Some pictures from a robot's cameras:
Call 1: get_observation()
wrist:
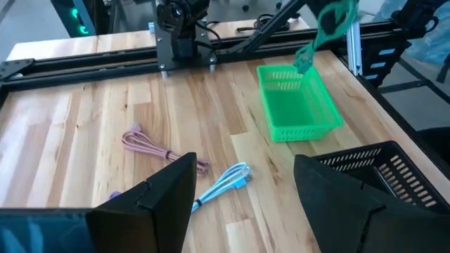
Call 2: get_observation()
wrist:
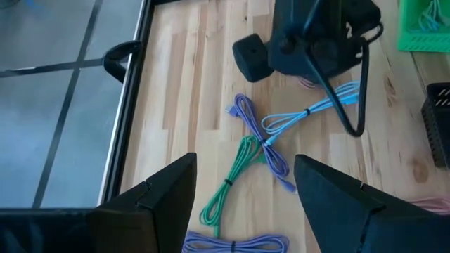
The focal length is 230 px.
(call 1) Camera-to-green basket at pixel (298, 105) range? I'd say 45.4 cm.
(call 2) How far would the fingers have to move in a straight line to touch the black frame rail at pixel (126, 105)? 43.1 cm from the fingertips.
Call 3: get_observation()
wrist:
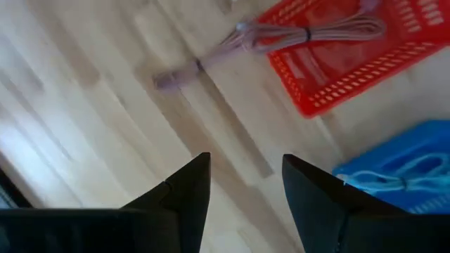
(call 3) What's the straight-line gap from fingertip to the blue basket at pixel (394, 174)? About 22.3 cm straight-line.
